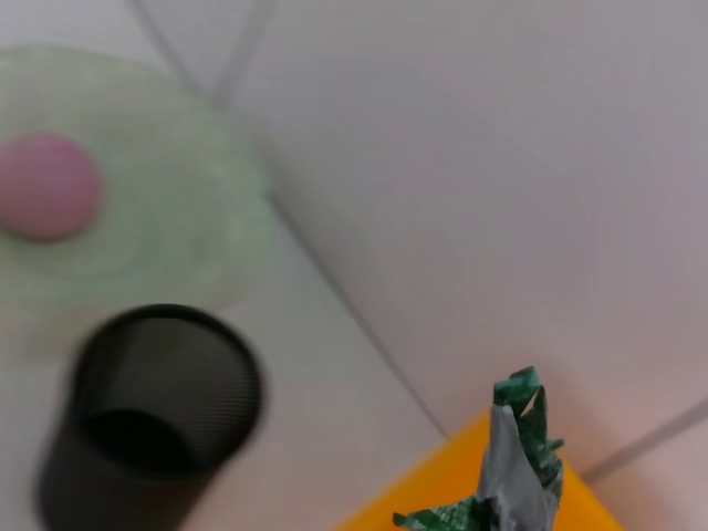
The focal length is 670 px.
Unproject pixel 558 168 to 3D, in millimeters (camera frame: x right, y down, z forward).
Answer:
(106, -53, 363)

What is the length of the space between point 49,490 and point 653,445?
0.320 metres

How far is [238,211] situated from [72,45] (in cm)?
21.0

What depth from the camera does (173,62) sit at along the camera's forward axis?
0.559m

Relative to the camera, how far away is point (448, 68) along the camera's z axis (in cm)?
37.7

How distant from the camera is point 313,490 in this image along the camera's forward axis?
1.271 feet

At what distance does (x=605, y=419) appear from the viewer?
1.303 feet

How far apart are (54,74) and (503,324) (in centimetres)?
34.1

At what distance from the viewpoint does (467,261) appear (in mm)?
420

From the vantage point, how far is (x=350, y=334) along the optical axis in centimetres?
47.8

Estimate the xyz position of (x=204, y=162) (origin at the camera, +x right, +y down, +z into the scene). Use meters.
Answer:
(-0.112, -0.075, 0.479)

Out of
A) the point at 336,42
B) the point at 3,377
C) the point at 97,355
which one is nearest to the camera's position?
the point at 97,355

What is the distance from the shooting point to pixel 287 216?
1.686 ft

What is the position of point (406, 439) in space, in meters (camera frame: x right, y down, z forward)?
(0.030, 0.114, 0.442)

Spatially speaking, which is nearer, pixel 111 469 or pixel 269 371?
pixel 111 469

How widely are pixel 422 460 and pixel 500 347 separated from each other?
0.090 m

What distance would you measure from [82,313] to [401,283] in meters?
0.202

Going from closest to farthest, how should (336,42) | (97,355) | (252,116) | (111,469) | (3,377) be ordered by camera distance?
(111,469) → (97,355) → (3,377) → (336,42) → (252,116)

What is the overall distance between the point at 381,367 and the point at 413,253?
0.087m

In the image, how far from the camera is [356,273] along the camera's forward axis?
1.583ft

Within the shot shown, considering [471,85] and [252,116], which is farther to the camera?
[252,116]

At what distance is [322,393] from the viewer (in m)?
0.435

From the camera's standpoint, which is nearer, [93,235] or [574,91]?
[574,91]
